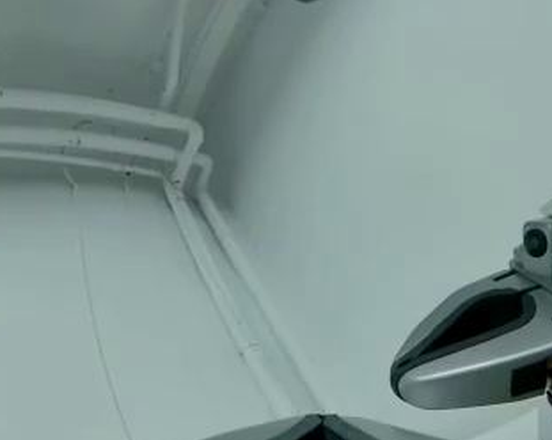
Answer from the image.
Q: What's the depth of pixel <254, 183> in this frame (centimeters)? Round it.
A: 170 centimeters.
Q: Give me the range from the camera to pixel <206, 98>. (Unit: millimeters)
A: 2098 millimeters.
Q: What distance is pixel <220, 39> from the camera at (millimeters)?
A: 1769 millimeters.
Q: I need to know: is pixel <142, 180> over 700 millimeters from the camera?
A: Yes.
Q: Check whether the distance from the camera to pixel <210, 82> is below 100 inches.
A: Yes.
